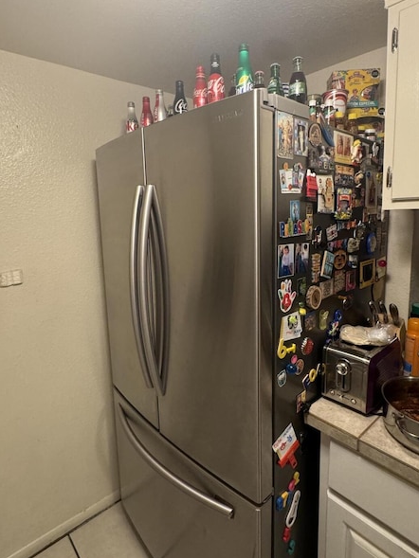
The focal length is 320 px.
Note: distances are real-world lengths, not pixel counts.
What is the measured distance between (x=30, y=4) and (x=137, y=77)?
2.02 ft

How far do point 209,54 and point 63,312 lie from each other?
1.38 meters

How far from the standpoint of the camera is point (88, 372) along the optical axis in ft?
5.76

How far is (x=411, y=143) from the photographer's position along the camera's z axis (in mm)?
970

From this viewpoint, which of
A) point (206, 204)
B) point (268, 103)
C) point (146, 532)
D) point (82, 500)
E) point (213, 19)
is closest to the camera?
point (268, 103)

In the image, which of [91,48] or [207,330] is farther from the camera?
[91,48]

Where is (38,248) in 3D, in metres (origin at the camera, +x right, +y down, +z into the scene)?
(-0.78, -0.15, 1.52)

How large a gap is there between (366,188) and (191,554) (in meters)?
1.52

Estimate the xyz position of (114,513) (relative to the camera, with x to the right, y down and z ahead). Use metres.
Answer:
(-0.52, 1.30, 1.90)

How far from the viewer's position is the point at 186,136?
36.9 inches

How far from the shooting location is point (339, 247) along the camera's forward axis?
1085 mm

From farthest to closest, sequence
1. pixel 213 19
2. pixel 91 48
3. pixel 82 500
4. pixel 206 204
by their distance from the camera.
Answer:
1. pixel 82 500
2. pixel 91 48
3. pixel 213 19
4. pixel 206 204

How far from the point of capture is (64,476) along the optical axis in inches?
69.1

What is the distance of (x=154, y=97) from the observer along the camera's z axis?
176 centimetres

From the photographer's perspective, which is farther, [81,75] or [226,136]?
[81,75]

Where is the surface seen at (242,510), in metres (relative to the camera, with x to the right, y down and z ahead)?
(0.10, 0.70, 1.03)

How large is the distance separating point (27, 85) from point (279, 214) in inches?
51.5

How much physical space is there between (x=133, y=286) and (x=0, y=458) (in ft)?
3.53

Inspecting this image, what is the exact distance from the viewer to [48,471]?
170 centimetres

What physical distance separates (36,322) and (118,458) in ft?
2.72

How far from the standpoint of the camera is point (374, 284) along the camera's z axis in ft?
4.37

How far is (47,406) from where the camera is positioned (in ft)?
5.41

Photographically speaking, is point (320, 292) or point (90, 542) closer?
point (320, 292)
